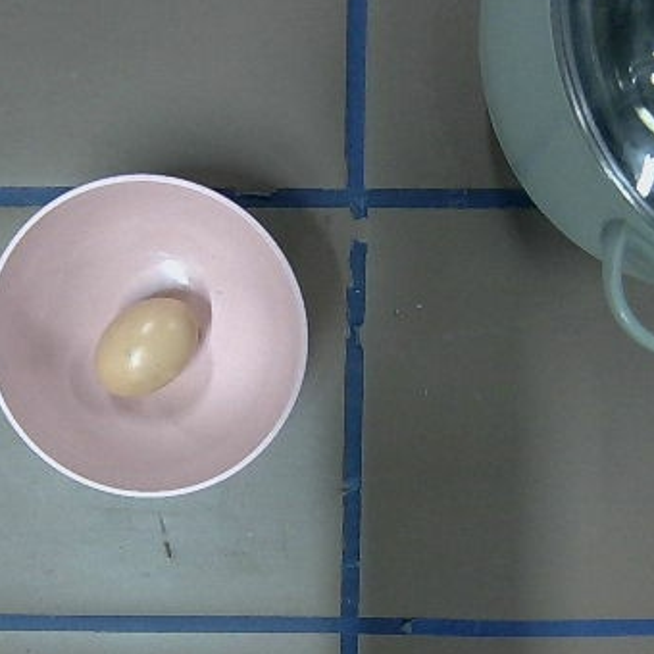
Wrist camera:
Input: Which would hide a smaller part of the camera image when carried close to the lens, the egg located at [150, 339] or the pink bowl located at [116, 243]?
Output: the egg
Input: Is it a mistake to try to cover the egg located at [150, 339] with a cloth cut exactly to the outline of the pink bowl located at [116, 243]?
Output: no
